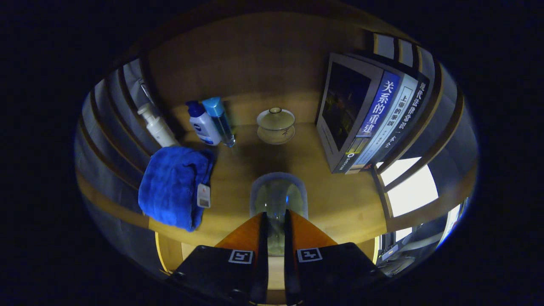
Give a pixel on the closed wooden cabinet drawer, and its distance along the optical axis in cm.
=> No closed wooden cabinet drawer visible
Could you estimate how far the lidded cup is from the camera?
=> ~28.6 centimeters
